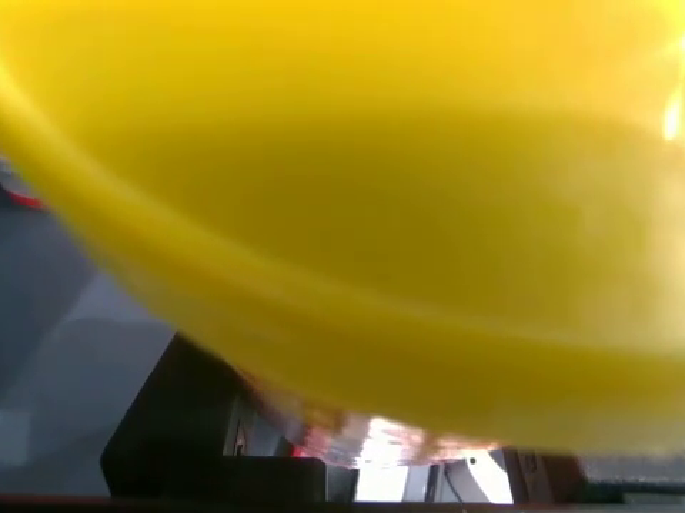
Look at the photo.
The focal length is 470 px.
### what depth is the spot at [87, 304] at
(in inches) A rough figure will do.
10 in

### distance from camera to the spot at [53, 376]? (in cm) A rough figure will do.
23 cm

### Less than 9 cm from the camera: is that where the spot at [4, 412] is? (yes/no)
no

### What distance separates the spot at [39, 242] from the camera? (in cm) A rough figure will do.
26 cm

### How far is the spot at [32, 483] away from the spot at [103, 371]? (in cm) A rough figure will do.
6 cm

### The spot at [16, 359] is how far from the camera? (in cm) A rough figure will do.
23 cm

